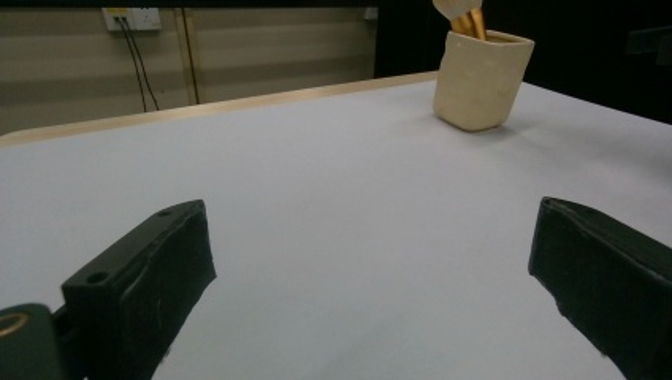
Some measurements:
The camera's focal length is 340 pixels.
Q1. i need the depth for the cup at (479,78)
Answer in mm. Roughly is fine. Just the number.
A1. 394

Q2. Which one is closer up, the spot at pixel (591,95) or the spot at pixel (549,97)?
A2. spot at pixel (549,97)

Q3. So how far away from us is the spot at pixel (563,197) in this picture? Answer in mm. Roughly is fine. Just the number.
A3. 324

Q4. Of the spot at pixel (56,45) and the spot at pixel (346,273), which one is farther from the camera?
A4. spot at pixel (56,45)

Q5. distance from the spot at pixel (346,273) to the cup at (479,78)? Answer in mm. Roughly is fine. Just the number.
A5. 295

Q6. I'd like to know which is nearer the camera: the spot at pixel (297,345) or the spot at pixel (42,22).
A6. spot at pixel (297,345)

